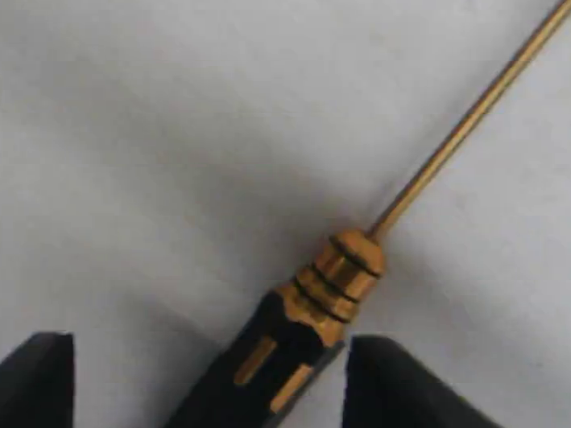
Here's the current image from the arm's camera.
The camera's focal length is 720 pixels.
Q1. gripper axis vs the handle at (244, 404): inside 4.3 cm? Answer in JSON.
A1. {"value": true}

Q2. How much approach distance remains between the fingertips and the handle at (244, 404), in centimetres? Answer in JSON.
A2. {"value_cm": 1.7}

